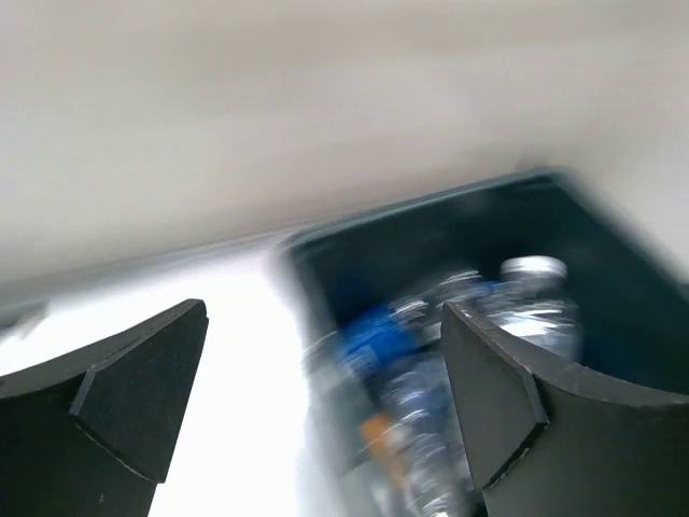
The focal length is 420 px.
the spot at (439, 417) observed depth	45.9 centimeters
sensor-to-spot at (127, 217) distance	65.8 centimeters
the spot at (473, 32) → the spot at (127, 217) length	58.6 centimeters
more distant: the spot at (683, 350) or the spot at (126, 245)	the spot at (126, 245)
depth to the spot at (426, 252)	42.3 centimeters
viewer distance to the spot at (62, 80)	47.1 centimeters
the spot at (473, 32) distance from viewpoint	60.1 centimeters
